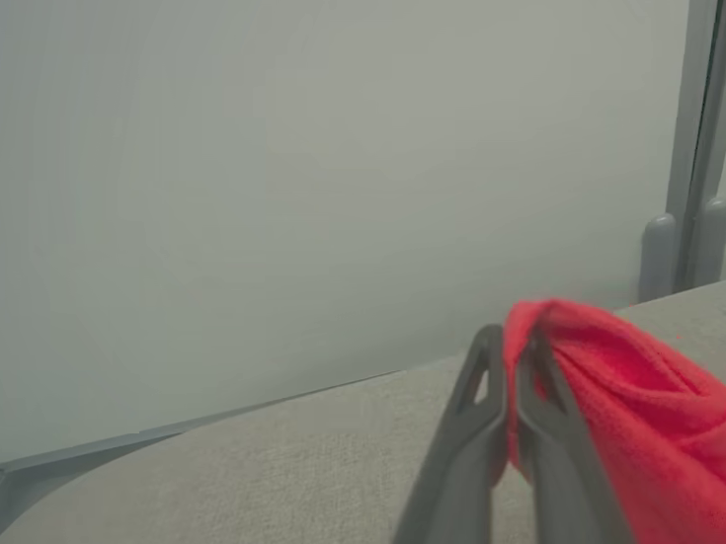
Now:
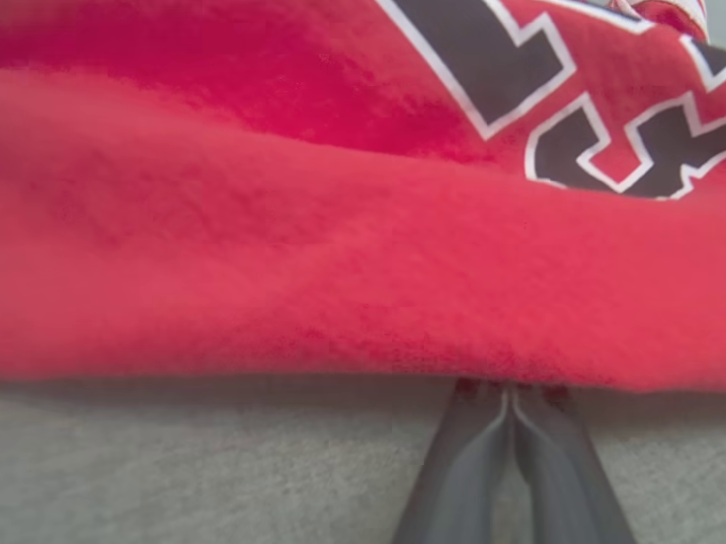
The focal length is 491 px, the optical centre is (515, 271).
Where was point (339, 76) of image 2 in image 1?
out of view
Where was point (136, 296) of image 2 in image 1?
out of view
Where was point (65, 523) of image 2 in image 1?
out of view
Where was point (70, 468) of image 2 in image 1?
out of view
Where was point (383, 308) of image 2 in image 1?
out of view
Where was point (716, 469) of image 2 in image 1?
out of view
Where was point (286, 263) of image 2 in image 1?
out of view
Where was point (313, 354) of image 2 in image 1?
out of view
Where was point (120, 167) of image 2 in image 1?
out of view
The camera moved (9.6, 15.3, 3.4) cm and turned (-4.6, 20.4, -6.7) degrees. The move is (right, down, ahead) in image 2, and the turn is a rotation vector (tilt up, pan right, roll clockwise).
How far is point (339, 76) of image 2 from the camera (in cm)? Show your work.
Same point in image 1: out of view, so can't triangulate
Estimated depth ~ 10.8 cm
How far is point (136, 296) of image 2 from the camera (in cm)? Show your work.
Same point in image 1: out of view, so can't triangulate
Estimated depth ~ 8.4 cm
